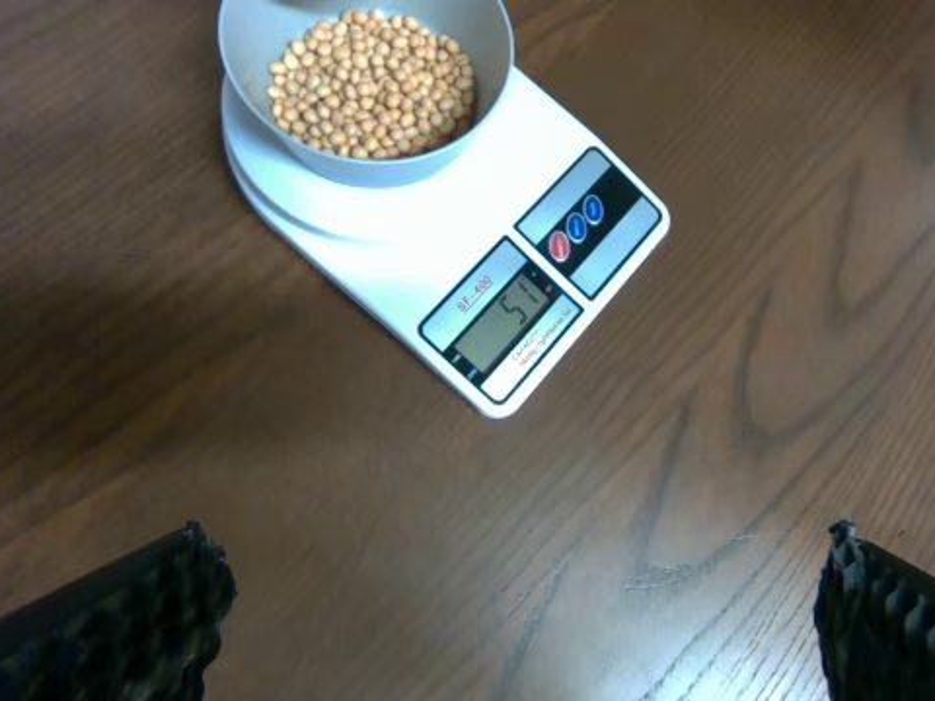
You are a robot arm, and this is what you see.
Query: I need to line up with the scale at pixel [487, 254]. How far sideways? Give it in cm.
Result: left 2.0 centimetres
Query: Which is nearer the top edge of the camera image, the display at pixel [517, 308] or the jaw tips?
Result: the display at pixel [517, 308]
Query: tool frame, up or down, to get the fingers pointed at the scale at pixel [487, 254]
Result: down
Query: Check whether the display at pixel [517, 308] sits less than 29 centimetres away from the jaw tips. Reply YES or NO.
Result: YES
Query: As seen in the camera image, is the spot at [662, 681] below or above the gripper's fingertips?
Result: below
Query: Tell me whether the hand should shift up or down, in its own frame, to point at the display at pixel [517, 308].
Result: down
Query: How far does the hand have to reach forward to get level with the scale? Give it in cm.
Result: approximately 23.2 centimetres
